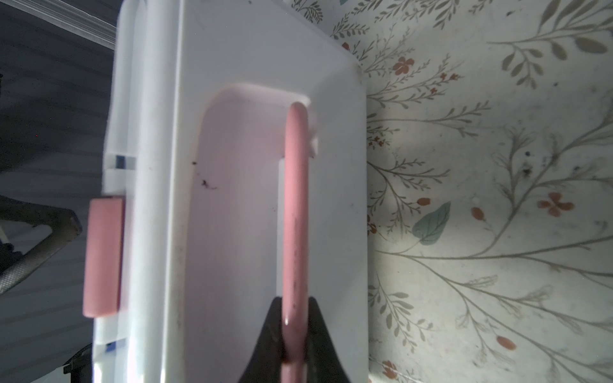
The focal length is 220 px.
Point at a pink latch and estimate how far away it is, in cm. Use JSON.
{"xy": [105, 221], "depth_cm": 9.7}
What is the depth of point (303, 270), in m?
0.069
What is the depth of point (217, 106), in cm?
8.8
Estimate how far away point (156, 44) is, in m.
0.075
